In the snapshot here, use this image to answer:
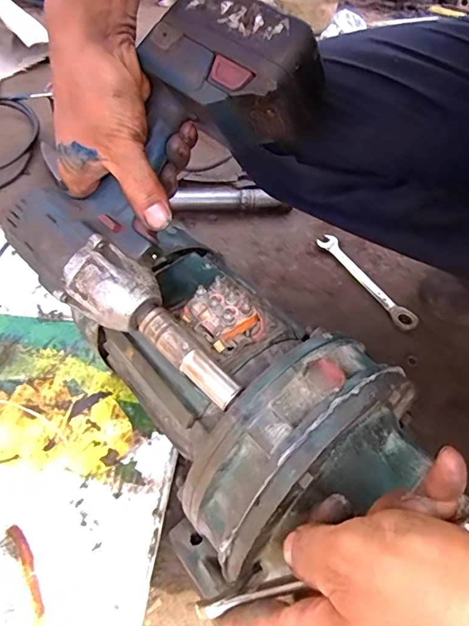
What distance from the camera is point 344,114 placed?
37.7cm

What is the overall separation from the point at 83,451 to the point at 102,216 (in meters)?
0.214

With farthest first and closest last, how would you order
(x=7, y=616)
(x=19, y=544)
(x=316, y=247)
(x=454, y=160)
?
(x=316, y=247) → (x=454, y=160) → (x=19, y=544) → (x=7, y=616)

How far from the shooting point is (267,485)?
0.842ft

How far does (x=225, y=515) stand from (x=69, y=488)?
166 millimetres

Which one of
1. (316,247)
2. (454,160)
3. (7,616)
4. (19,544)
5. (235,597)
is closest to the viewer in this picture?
(235,597)

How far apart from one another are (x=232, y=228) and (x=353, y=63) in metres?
0.322

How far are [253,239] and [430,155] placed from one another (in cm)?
28.7

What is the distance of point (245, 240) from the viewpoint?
25.01 inches

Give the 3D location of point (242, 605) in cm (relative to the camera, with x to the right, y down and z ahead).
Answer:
(0.4, 13.6, 24.4)

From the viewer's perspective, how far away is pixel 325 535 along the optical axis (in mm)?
201

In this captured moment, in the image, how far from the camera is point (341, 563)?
18.5cm

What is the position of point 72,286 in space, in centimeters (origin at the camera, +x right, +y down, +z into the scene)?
(-10.3, -1.9, 30.2)

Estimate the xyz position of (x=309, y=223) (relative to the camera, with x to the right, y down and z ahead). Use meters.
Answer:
(0.112, -0.135, 0.678)

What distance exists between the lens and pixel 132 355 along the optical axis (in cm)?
34.7

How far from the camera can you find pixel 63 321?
514 millimetres

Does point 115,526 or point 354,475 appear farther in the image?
point 115,526

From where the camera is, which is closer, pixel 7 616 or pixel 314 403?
pixel 314 403

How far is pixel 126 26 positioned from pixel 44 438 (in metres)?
0.338

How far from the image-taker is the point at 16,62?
1.039 meters

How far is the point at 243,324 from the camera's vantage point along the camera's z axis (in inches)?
12.53

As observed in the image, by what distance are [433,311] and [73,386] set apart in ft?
1.327

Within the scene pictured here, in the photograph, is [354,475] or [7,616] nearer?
[354,475]
